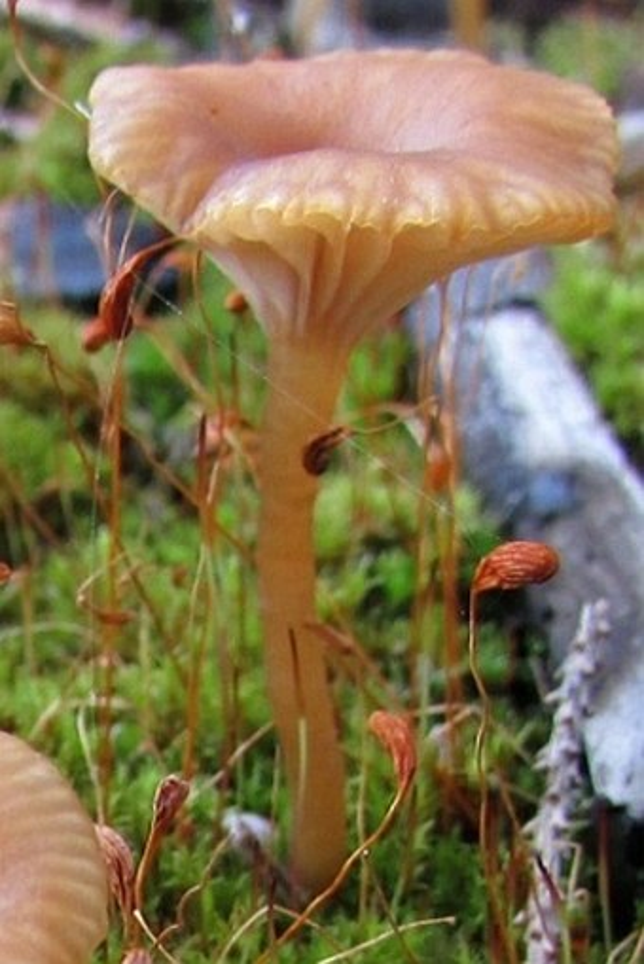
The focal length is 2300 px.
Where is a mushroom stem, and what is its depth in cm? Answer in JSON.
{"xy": [296, 603], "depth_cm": 7.4}
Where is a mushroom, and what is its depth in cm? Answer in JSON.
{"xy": [339, 266], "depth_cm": 6.8}
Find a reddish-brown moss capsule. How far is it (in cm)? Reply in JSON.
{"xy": [516, 567], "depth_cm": 6.1}
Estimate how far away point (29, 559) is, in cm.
9.5
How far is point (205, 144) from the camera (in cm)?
6.7
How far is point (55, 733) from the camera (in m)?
0.082
